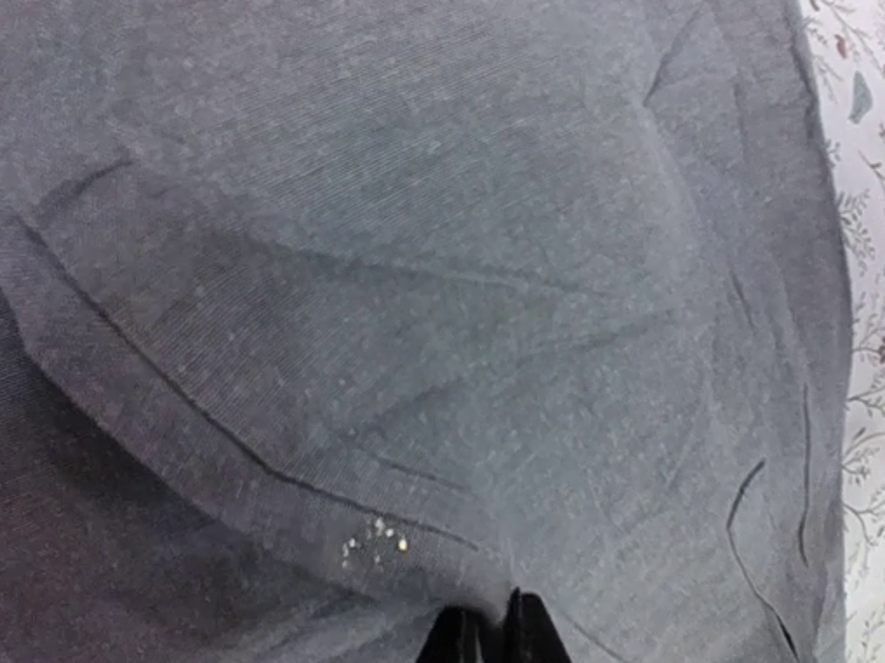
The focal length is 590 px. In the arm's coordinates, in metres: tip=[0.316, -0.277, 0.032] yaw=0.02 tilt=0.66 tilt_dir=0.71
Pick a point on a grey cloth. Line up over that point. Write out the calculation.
Grey cloth: pixel (416, 225)
Going straight down, the gripper lands at: (440, 569)
Gap right in the image ≈ -0.004 m
Gap up in the image ≈ 0.067 m
Image right, in the arm's axes = (cos(yaw), sin(yaw)) = (cos(0.02), sin(0.02)) = (1.000, 0.020)
Image up, in the arm's axes = (-sin(yaw), cos(yaw)) = (-0.020, 1.000)
Move = gap right * image right + gap up * image up = -0.004 * (1.000, 0.020) + 0.067 * (-0.020, 1.000) = (-0.005, 0.067) m
Goal = tip + move = (0.316, -0.277) + (-0.005, 0.067) = (0.311, -0.210) m
Distance to move = sqrt((-0.005)^2 + 0.067^2) = 0.067 m
Already lined up (within 0.02 m)? 0.067 >= 0.02, so no
